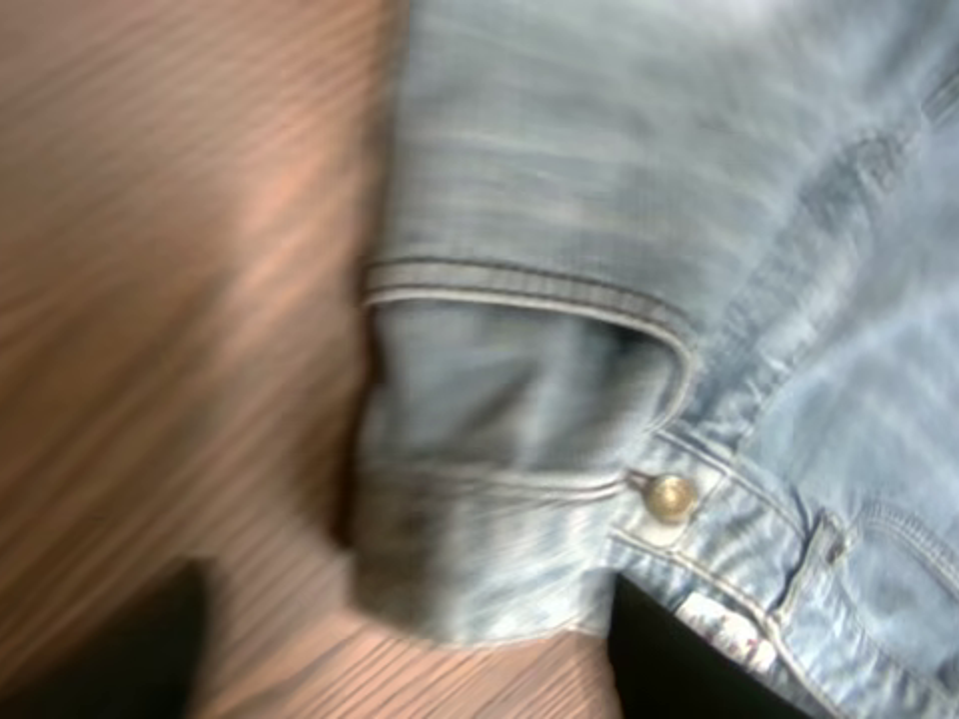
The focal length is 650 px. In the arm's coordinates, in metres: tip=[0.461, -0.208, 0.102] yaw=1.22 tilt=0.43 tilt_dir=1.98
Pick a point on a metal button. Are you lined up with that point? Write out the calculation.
Metal button: pixel (670, 490)
Where the gripper would land: (295, 416)
Offset right in the picture ≈ 0.142 m
Offset up in the picture ≈ -0.040 m
Picture right, in the arm's axes = (cos(yaw), sin(yaw)) = (cos(1.22), sin(1.22)) = (0.344, 0.939)
Picture up, in the arm's axes = (-sin(yaw), cos(yaw)) = (-0.939, 0.344)
Move = offset right × picture right + offset up × picture up = 0.142 × (0.344, 0.939) + (-0.040) × (-0.939, 0.344) = (0.086, 0.120) m
Target = tip + move = (0.461, -0.208) + (0.086, 0.120) = (0.547, -0.088) m
Distance to move = √(0.086² + 0.120²) = 0.148 m
Lined up (within 0.02 m)? 0.148 ≥ 0.02, so no
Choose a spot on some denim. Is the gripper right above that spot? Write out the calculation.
Denim: pixel (710, 282)
Where the gripper would land: (295, 416)
Offset right in the picture ≈ 0.153 m
Offset up in the picture ≈ 0.040 m
Picture right, in the arm's axes = (cos(yaw), sin(yaw)) = (cos(1.22), sin(1.22)) = (0.344, 0.939)
Picture up, in the arm's axes = (-sin(yaw), cos(yaw)) = (-0.939, 0.344)
Move = offset right × picture right + offset up × picture up = 0.153 × (0.344, 0.939) + 0.040 × (-0.939, 0.344) = (0.015, 0.157) m
Target = tip + move = (0.461, -0.208) + (0.015, 0.157) = (0.476, -0.051) m
Distance to move = √(0.015² + 0.157²) = 0.158 m
Lined up (within 0.02 m)? 0.158 ≥ 0.02, so no
